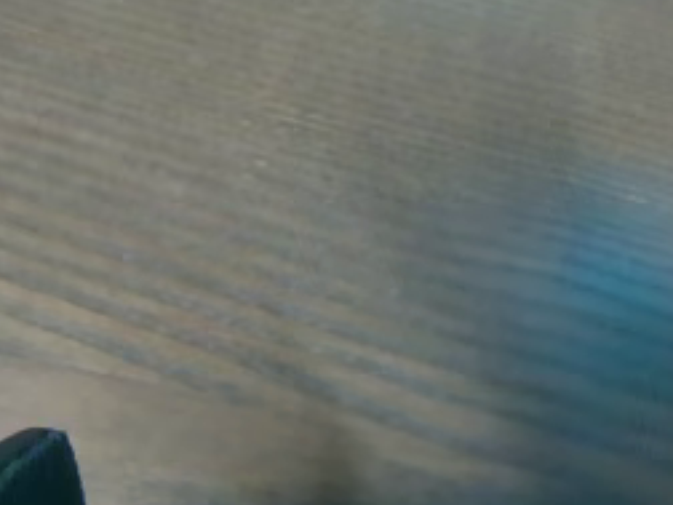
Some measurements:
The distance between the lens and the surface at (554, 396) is 20.2 centimetres.
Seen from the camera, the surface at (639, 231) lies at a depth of 22.3 centimetres.
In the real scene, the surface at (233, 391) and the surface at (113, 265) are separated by 4.4 centimetres, point to point.
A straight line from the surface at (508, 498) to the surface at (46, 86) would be 16.1 centimetres long.
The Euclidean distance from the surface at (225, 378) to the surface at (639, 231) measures 11.1 centimetres.
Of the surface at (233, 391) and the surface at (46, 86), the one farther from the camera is the surface at (46, 86).
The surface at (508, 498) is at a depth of 19.2 centimetres.
